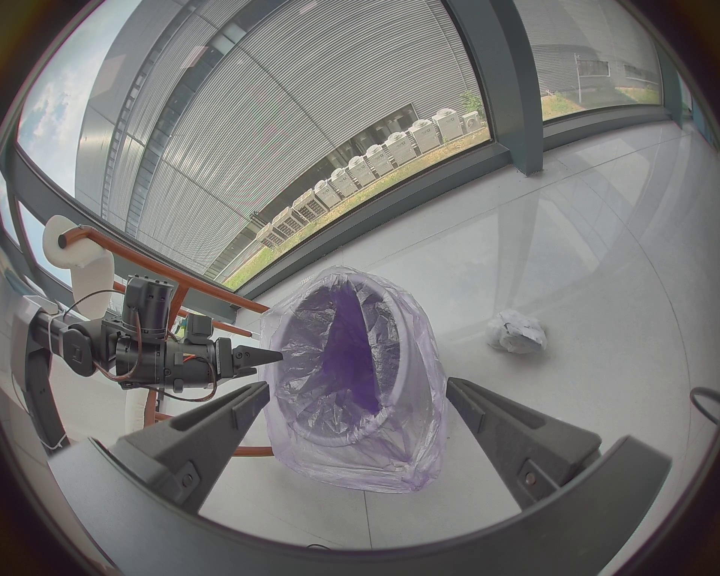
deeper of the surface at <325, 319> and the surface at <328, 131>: the surface at <328, 131>
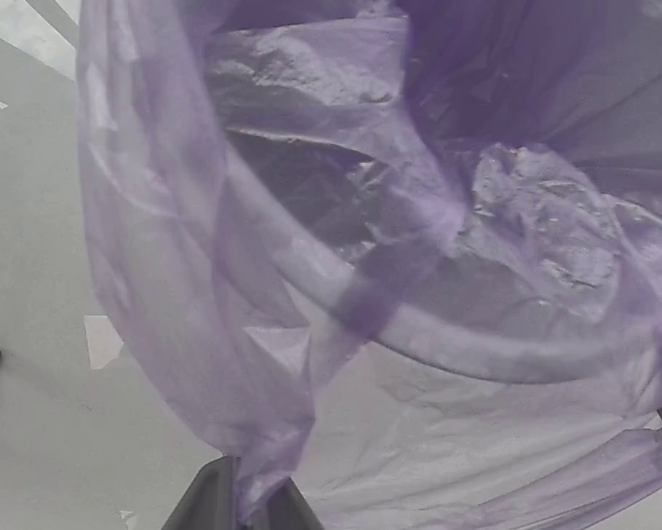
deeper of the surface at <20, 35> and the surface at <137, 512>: the surface at <137, 512>
